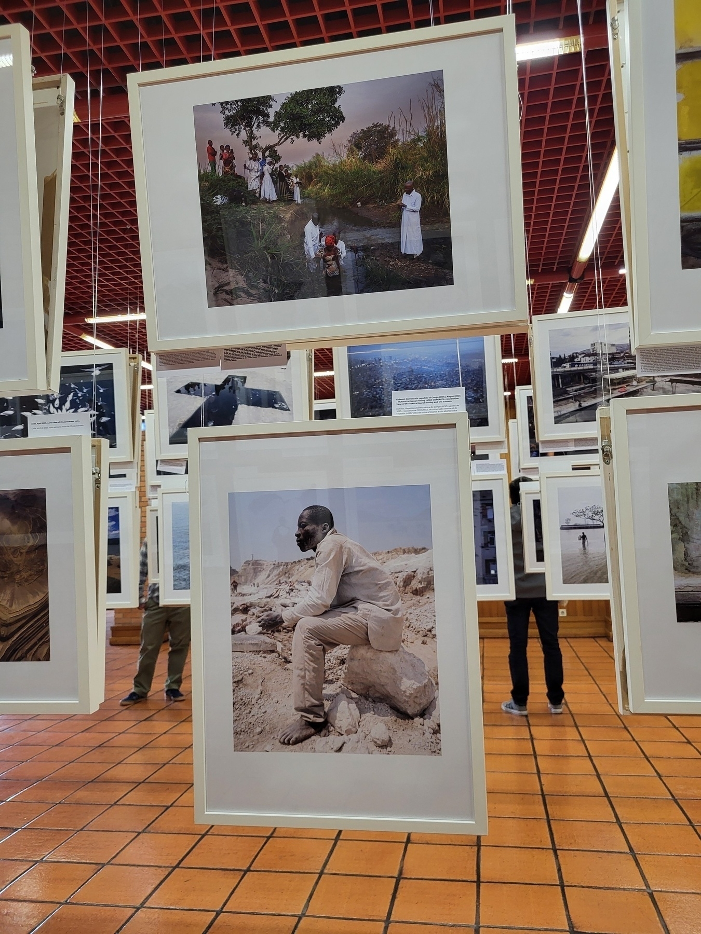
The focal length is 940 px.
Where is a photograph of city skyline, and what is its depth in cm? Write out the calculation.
Position in the image: (419, 374)
Edges: (348, 374), (484, 373)
Size in the image = √((484 - 348)² + (374 - 373)²) = 136 px
True size ≈ 46.5 cm
Depth = focal length · true size / size in the image = 940 · 46.5 / 136 = 321.4 cm
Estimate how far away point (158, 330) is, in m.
2.011
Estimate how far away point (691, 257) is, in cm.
182.1
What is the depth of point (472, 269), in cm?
189.8
